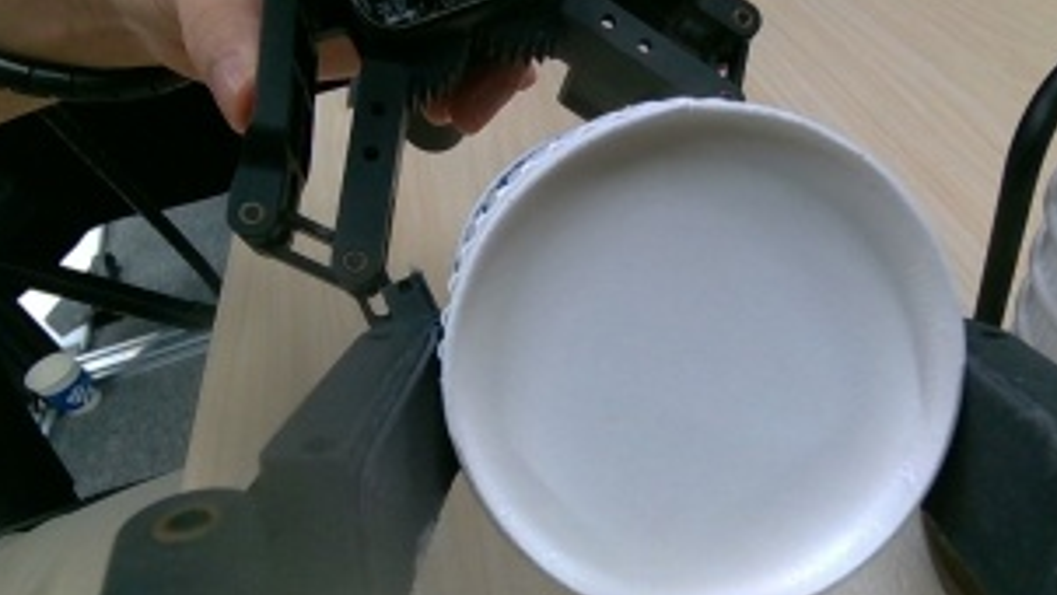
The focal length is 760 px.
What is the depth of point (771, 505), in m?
0.087
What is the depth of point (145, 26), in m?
0.208
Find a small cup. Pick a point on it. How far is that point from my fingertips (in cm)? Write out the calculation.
Where the fingertips would meet: pixel (667, 361), depth ~ 11.2 cm
Small cup: pixel (61, 379), depth ~ 127.6 cm
Forward = object depth - fingertip depth = 127.6 - 11.2 = 116.4 cm
Right of the fingertips ~ -93.2 cm
Down from the fingertips ~ 10.0 cm
Distance = sqrt(forward**2 + right**2 + down**2) = sqrt(116.4**2 + (-93.2)**2 + 10.0**2) = 149.4 cm
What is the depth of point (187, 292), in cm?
148.4
